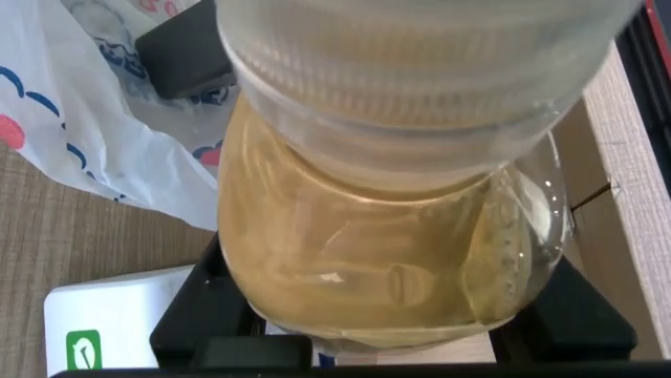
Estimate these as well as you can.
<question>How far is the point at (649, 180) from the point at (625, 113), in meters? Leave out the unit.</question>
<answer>0.06</answer>
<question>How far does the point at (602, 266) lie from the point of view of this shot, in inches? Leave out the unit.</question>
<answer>11</answer>
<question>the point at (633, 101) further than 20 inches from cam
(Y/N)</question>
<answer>N</answer>
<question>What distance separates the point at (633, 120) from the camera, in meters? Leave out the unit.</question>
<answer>0.27</answer>
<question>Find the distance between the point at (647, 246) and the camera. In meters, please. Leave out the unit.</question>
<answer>0.26</answer>
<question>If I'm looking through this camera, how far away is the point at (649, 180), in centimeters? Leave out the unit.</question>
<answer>26</answer>
